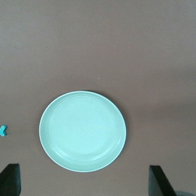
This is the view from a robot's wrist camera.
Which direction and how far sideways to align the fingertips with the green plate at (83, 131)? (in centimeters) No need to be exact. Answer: 3 centimetres left
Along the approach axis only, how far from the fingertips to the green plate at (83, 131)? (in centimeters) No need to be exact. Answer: 35 centimetres
